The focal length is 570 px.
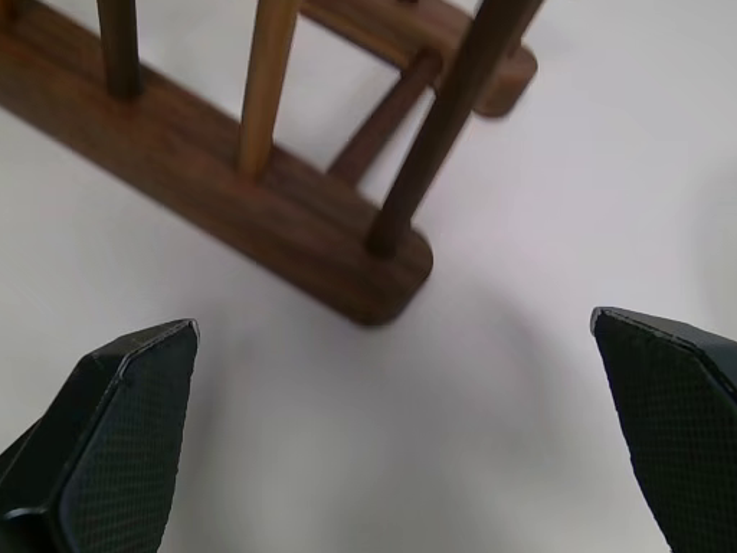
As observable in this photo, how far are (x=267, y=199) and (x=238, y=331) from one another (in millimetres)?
36

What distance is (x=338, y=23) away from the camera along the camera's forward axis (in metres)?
0.218

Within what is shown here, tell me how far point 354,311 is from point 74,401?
8.6 cm

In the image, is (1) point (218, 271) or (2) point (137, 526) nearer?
(2) point (137, 526)

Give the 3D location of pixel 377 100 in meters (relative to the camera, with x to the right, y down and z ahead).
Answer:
(0.003, -0.062, 0.206)

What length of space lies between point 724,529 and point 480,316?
0.094 m

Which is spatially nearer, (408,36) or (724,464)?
(724,464)

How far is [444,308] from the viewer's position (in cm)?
15.9

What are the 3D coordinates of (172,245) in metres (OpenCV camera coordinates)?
(-0.051, -0.008, 0.147)

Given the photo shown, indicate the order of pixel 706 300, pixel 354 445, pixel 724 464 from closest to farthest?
1. pixel 724 464
2. pixel 354 445
3. pixel 706 300

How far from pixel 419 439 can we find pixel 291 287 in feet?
0.167

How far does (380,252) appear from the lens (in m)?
0.147

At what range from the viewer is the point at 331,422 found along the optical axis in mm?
133

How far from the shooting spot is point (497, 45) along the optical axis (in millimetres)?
93

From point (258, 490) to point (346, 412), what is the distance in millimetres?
28

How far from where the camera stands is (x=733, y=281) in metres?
0.193

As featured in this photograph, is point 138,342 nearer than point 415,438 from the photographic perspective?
Yes

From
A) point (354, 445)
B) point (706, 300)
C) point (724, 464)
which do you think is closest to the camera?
point (724, 464)

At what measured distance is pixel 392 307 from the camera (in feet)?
0.478

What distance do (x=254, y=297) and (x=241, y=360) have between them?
0.018 meters

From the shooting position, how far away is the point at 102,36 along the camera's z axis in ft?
0.419

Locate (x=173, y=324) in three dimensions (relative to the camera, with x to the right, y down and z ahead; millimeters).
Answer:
(-34, 8, 97)

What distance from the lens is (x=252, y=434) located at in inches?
4.95
